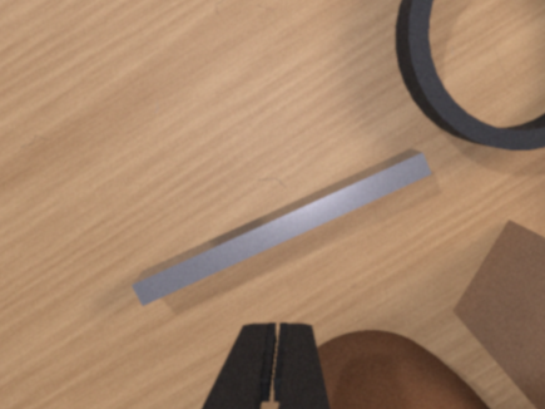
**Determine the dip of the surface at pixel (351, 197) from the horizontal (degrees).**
0 deg

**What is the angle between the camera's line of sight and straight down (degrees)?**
10 deg

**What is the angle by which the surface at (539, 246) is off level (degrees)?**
90 deg

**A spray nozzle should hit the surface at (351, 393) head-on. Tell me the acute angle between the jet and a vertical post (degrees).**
88 deg

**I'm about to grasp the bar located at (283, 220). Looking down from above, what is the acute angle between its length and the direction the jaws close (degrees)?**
24 deg

